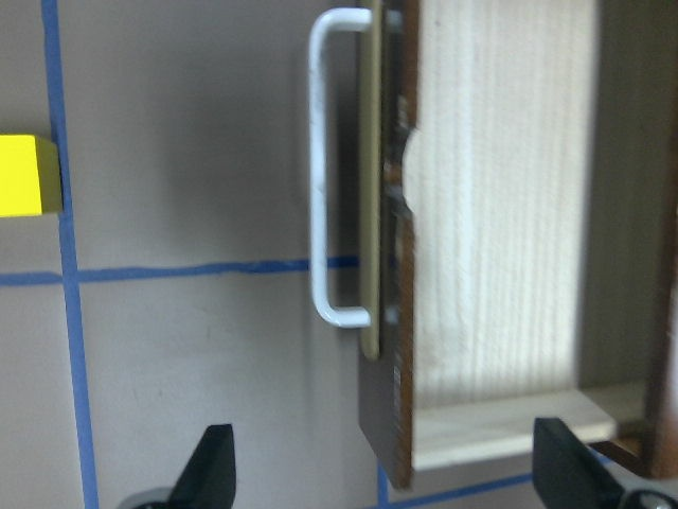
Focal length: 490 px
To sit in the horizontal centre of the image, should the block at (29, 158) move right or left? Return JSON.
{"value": "right"}

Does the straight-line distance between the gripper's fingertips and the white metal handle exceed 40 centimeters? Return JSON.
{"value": false}

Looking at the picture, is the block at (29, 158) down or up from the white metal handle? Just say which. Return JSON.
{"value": "down"}

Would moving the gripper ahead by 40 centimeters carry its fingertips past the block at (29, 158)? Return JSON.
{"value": true}

